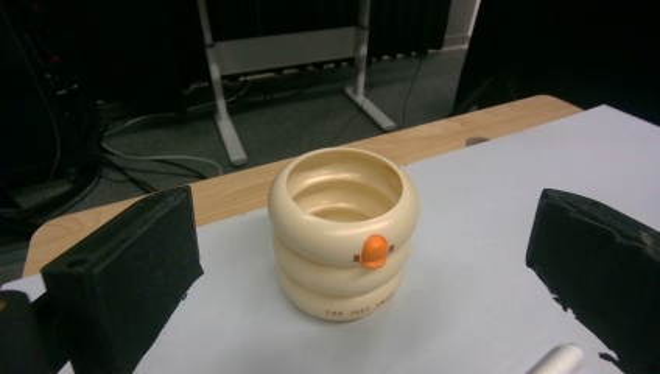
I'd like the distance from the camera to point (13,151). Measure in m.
1.114 meters, roughly.
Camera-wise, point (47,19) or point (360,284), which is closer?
Point (360,284) is closer.
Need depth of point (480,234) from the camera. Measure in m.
I'd estimate 0.327 meters.
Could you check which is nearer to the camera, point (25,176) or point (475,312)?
Should be point (475,312).
